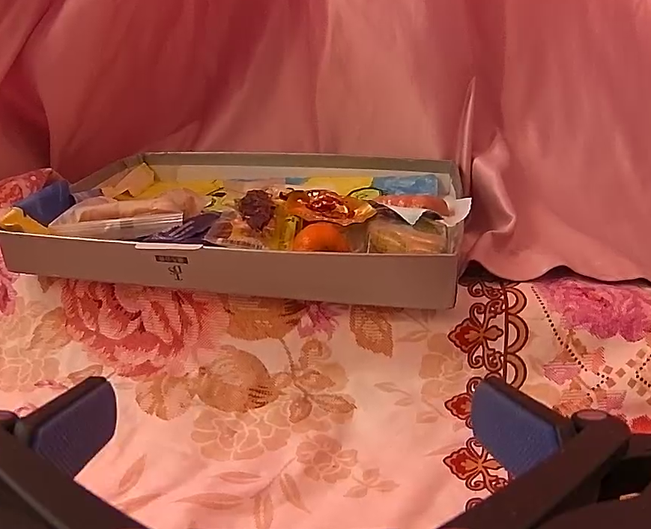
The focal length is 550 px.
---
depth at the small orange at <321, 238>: 13.5 in.
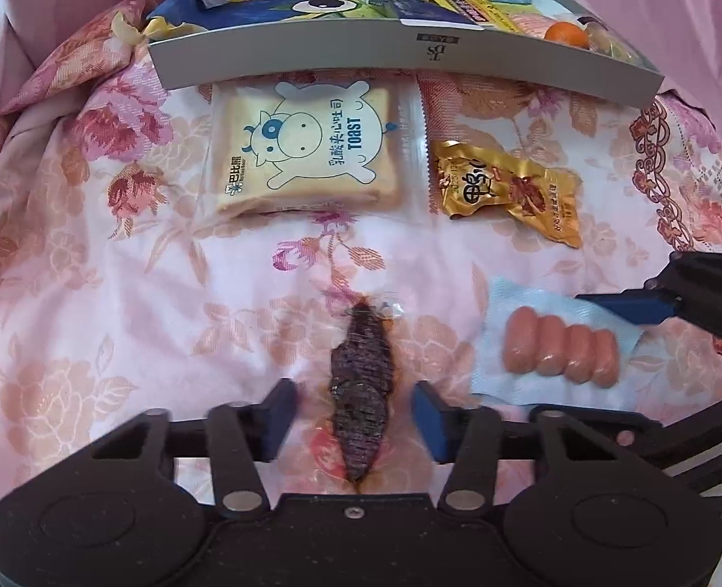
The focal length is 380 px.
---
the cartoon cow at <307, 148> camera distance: 7.9 in.
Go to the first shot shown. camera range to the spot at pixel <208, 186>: 23.0 in.
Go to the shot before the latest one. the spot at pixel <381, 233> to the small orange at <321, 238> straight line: 1.5 in.
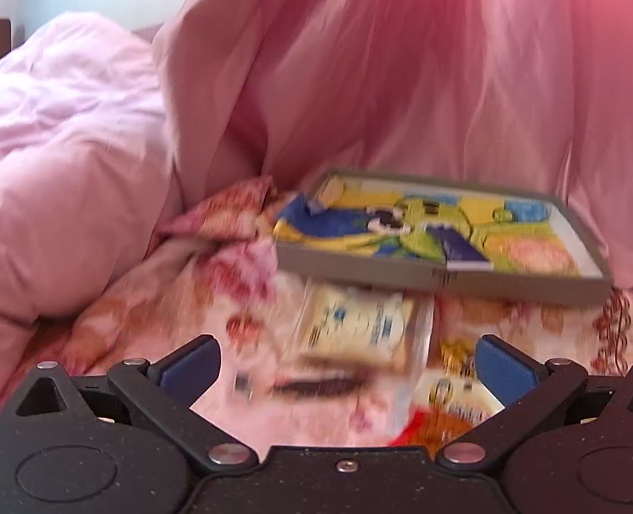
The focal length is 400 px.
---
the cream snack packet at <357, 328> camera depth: 14.9 in.
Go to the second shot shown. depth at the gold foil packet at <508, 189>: 8.5 in.
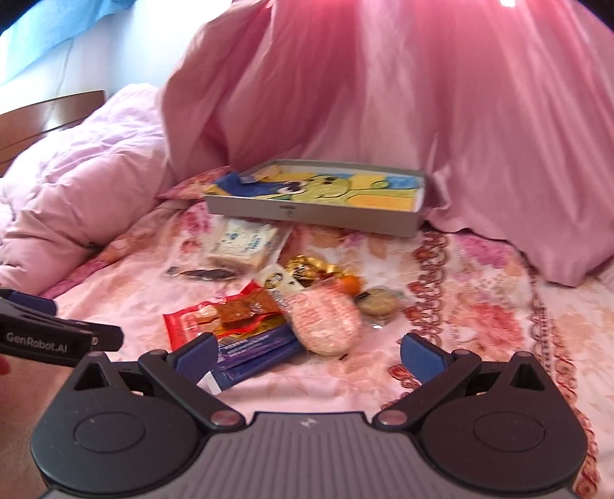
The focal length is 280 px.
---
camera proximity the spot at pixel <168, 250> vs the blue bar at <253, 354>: The blue bar at <253, 354>.
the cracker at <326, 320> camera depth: 11.2 in.
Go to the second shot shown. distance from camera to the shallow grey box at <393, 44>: 7.0 in.
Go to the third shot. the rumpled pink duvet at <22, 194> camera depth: 11.5 in.
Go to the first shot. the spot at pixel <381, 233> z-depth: 13.5 in.
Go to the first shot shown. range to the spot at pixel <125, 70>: 23.0 in.
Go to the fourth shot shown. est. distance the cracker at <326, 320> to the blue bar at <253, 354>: 3.2 in.
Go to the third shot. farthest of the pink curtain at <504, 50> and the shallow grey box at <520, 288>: The pink curtain.
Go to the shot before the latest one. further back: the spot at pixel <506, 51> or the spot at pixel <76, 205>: The spot at pixel <506, 51>.
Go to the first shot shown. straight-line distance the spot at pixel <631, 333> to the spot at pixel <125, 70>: 22.4 in.
